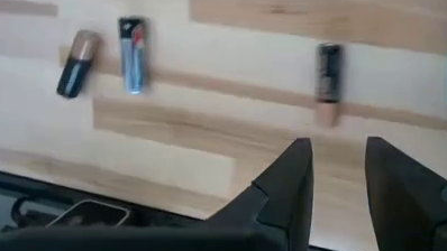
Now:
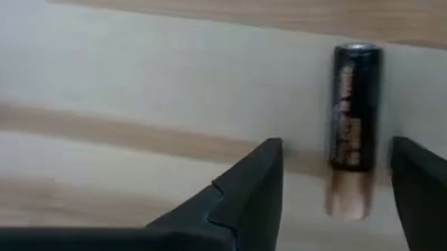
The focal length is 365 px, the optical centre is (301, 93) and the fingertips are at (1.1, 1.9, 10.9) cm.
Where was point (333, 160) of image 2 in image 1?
[318, 98]
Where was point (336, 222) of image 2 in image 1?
[320, 130]
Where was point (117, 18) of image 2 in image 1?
[220, 30]
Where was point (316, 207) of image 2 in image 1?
[309, 123]
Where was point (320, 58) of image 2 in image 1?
[312, 50]
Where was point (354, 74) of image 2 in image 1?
[328, 57]
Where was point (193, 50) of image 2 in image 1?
[256, 46]
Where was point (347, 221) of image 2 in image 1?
[325, 128]
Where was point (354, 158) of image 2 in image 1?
[328, 96]
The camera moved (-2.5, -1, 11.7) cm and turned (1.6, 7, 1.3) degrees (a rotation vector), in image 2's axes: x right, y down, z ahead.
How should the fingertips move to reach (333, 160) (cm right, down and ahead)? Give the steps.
Match in image 1: (318, 98)
Lens distortion: small
With the camera's turn undone = (318, 98) rotated by (-1.6, -7, -1.3) degrees = (274, 108)
Disparity in x = 274 - 333 = -59 px
Pixels from centre = 274 - 301 = -27 px
Depth = (focal length * move right - pixels from centre * move ahead) / disparity = (365 * (-2.5) - (-27) * 11.7) / (-59) = (-912.5 - (-315.9)) / (-59) = -596.6 / (-59) = 10.1 cm
Right of the camera = (x - centre x) * depth / focal length = (333 - 301) * 10.1 / 365 = 0.9 cm
Down from the camera = (y - centre y) * depth / focal length = (160 - 93) * 10.1 / 365 = 1.9 cm
From the fingertips = (right, down, depth) - fingertips = (0.9, 1.9, 10.1) - (1.1, 1.9, 10.9) = (-0.2, 0.0, -0.8) cm
Between the fingers? yes
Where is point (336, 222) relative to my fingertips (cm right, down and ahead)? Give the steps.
Match in image 1: (320, 130)
Lens distortion: small
With the camera's turn undone = (320, 130) rotated by (-1.6, -7, -1.3) degrees = (276, 140)
Disparity in y = 140 - 222 = -82 px
Pixels from centre = 140 - 93 = 47 px
Depth = (focal length * move down - pixels from centre * move ahead) / disparity = (365 * (-1) - 47 * 11.7) / (-82) = (-365 - 549.9) / (-82) = -914.9 / (-82) = 11.2 cm
Right of the camera = (x - centre x) * depth / focal length = (336 - 301) * 11.2 / 365 = 1.1 cm
Down from the camera = (y - centre y) * depth / focal length = (222 - 93) * 11.2 / 365 = 4.0 cm
From the fingertips = (right, down, depth) - fingertips = (1.1, 4.0, 11.2) - (1.1, 1.9, 10.9) = (0.0, 2.1, 0.3) cm
Between the fingers? no
